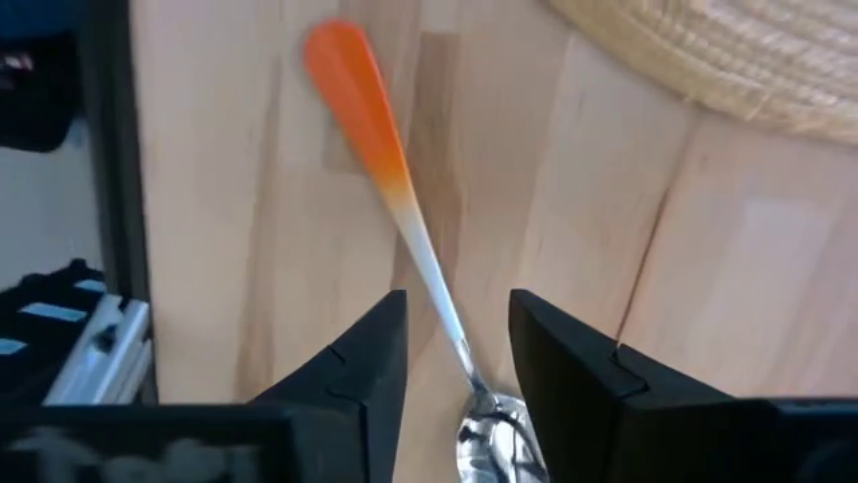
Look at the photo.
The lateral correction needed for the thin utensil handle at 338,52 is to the left.
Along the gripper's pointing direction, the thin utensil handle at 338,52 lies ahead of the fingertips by 2 inches.
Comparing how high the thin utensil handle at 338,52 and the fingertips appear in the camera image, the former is higher.
